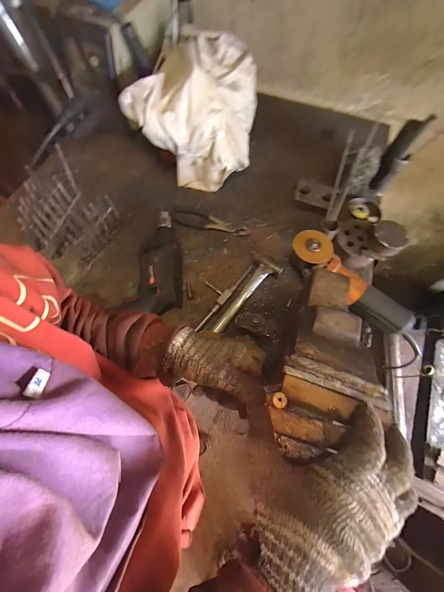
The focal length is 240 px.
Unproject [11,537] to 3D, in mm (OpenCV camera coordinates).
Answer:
(-111, 127, 127)

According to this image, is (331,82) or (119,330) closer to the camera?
(119,330)

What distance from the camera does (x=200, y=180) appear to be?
0.62 metres

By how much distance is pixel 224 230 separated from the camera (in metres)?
0.59

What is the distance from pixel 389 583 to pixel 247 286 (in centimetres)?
133.8

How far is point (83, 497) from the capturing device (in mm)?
175

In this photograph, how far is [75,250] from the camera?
564 millimetres

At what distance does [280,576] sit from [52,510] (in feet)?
0.60

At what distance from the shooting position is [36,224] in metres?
0.47

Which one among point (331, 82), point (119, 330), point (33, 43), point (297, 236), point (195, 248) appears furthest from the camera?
point (33, 43)

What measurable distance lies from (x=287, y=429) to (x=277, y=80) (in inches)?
37.80

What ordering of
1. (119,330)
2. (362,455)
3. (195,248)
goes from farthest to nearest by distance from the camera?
(195,248) → (119,330) → (362,455)

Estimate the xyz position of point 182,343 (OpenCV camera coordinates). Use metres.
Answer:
(-0.051, 0.061, 0.309)

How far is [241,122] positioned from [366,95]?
45.3 cm

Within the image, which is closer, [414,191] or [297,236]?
[297,236]

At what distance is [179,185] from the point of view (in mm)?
627

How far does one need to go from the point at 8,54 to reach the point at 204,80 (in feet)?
2.72

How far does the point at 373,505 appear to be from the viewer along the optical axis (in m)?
0.20

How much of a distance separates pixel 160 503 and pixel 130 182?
683 millimetres

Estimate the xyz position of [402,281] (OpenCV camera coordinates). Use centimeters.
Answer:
(89.0, -7.1, 119.5)

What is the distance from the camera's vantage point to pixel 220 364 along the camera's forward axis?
0.978 ft

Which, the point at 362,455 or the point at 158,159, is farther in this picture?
the point at 158,159

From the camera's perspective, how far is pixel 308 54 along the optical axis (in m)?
0.66
